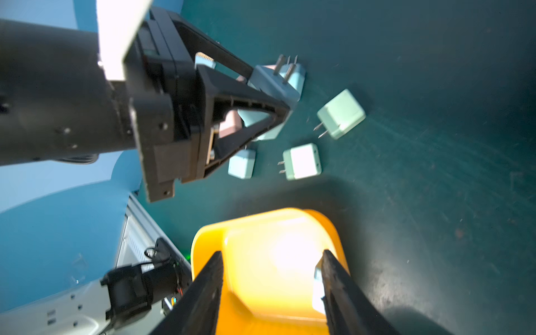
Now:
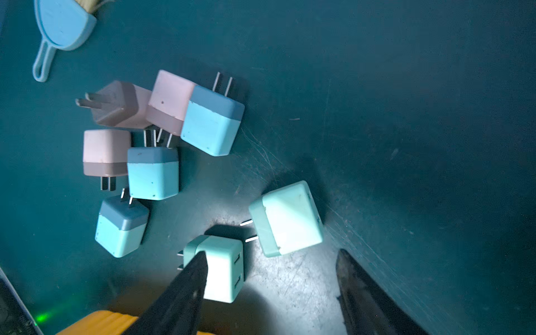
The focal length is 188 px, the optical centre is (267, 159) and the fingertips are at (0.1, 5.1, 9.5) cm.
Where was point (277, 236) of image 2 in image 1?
[336, 118]
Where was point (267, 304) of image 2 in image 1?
[340, 178]
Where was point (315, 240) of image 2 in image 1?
[360, 113]
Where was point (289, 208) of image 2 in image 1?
[341, 103]
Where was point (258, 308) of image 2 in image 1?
[335, 183]
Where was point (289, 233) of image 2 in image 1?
[343, 113]
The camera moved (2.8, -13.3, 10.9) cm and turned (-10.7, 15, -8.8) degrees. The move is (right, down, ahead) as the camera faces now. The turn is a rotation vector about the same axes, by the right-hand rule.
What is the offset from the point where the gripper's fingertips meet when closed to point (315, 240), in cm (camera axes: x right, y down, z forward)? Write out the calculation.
Match in image 1: (360, 113)
Lens distortion: small
With the camera's turn undone = (360, 113) rotated by (10.7, -15, 8.8) degrees = (316, 91)
Shift in y = 91 - 240 = -149 px
Pixels from centre = 91 - 159 = -68 px
Depth = (focal length * move down - pixels from centre * move ahead) / shift = (188 * (-13.3) - (-68) * 10.9) / (-149) = (-2500.4 - (-741.2)) / (-149) = -1759.2 / (-149) = 11.8 cm
Right of the camera ~ 3.0 cm
Down from the camera ~ 4.7 cm
From the fingertips = (right, down, depth) - fingertips = (3.0, 4.7, 11.8) - (0.1, 5.1, 9.5) = (2.9, -0.4, 2.3) cm
Between the fingers? no
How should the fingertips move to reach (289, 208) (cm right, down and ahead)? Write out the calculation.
Match in image 1: (341, 103)
Lens distortion: small, but non-square pixels can throw off triangulation
Estimated depth ~ 13.1 cm
Right of the camera ~ 1.6 cm
Down from the camera ~ 3.2 cm
From the fingertips = (right, down, depth) - fingertips = (1.6, 3.2, 13.1) - (0.1, 5.1, 9.5) = (1.5, -1.9, 3.6) cm
Between the fingers? no
